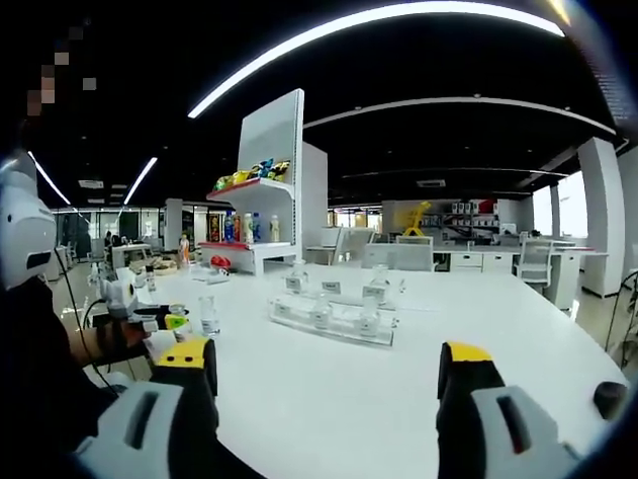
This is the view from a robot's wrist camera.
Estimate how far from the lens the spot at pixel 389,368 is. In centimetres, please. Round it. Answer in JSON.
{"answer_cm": 31}

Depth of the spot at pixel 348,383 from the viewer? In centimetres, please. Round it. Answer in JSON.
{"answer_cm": 28}

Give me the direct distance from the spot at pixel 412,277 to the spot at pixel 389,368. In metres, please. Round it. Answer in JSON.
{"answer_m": 0.79}

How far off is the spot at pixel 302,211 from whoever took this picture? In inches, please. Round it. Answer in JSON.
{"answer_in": 133}

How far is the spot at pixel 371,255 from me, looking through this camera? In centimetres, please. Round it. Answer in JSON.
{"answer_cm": 137}

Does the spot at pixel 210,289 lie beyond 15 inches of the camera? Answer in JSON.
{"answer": true}

